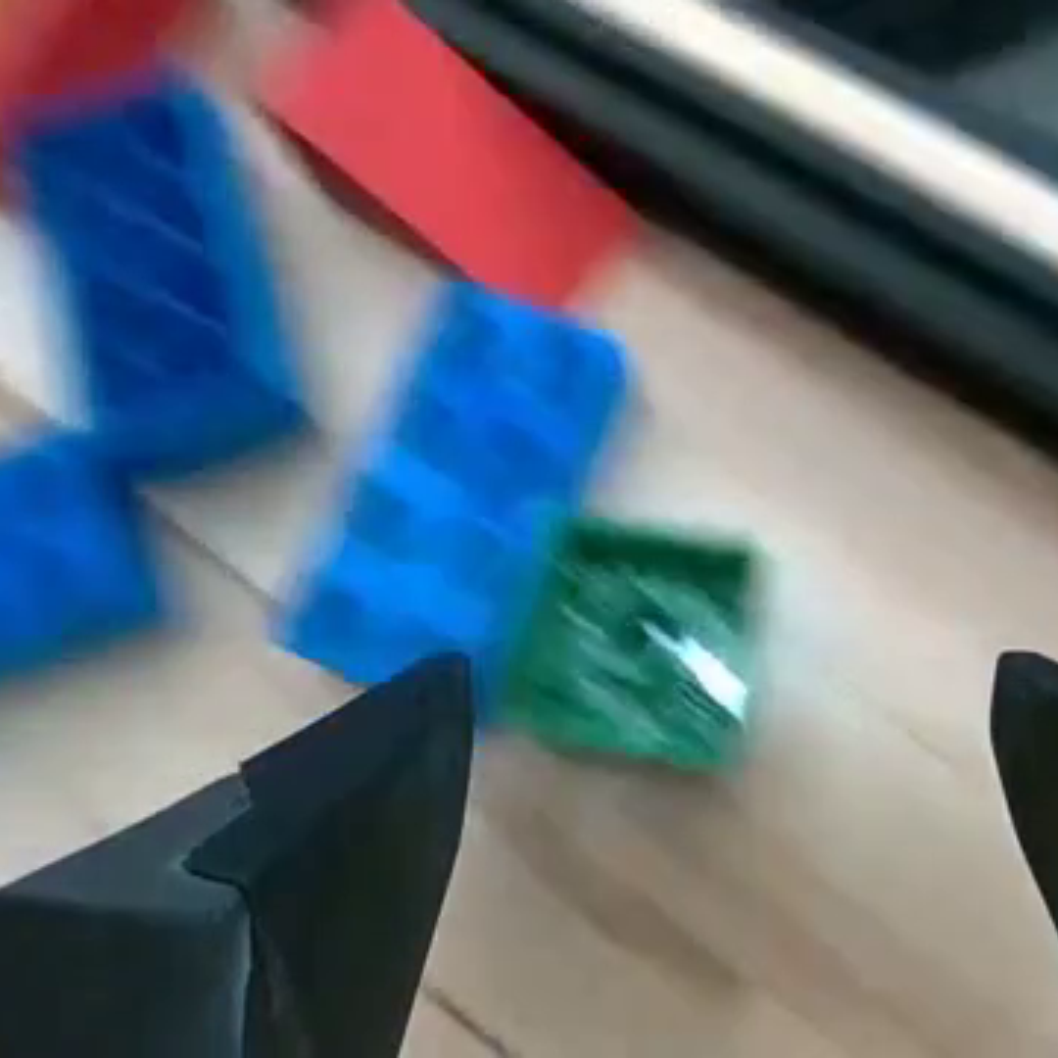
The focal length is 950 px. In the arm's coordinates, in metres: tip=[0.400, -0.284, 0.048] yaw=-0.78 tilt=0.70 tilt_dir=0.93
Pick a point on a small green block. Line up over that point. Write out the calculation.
Small green block: at (633, 639)
Where the gripper would land: (735, 722)
Gap right in the image ~ -0.014 m
Gap up in the image ~ 0.011 m
Image right, in the arm's axes = (cos(yaw), sin(yaw)) = (cos(-0.78), sin(-0.78)) = (0.711, -0.703)
Image up, in the arm's axes = (-sin(yaw), cos(yaw)) = (0.703, 0.711)
Move = gap right * image right + gap up * image up = -0.014 * (0.711, -0.703) + 0.011 * (0.703, 0.711) = (-0.002, 0.018) m
Goal = tip + move = (0.400, -0.284) + (-0.002, 0.018) = (0.398, -0.266) m
Length of the move = sqrt((-0.002)**2 + 0.018**2) = 0.018 m
Lined up before moving (within 0.02 m)? 0.018 < 0.02, so yes
